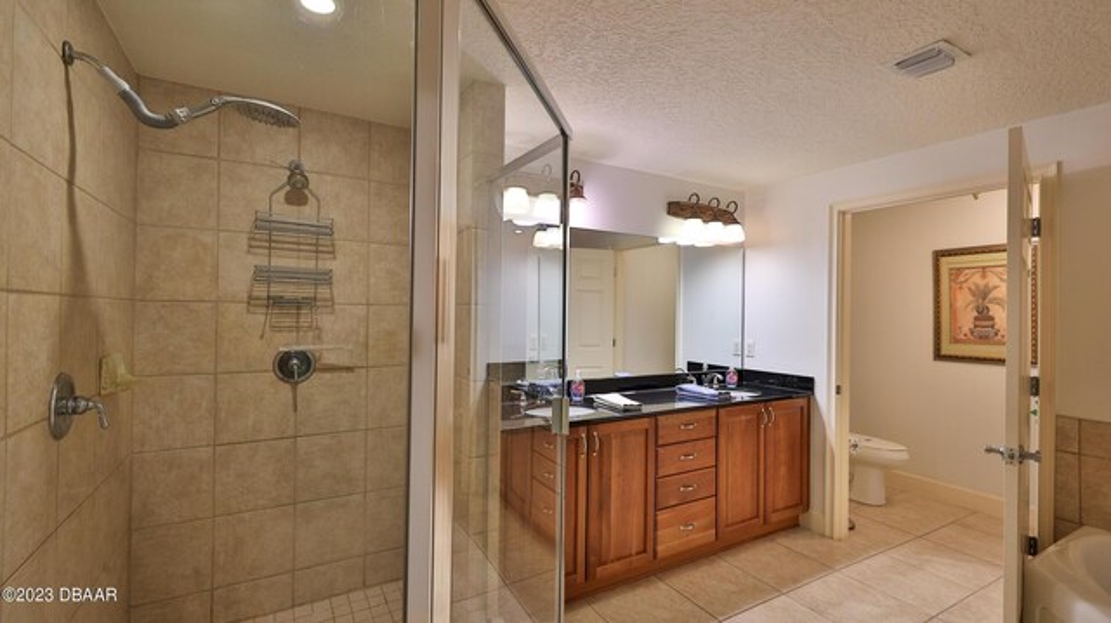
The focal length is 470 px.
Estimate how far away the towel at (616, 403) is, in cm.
250.8
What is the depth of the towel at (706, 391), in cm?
296.4
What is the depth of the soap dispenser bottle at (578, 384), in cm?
264.8
